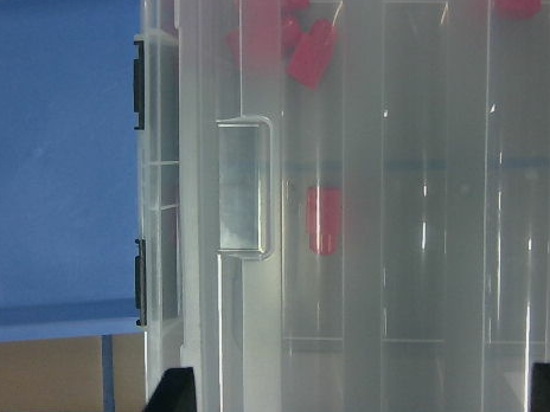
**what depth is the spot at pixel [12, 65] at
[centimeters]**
51.3

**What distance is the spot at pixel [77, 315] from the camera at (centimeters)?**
51.5

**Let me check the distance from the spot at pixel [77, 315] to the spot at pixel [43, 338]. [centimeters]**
3.4

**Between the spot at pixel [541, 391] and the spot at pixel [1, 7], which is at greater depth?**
spot at pixel [1, 7]

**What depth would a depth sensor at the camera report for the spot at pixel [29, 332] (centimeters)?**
51.2

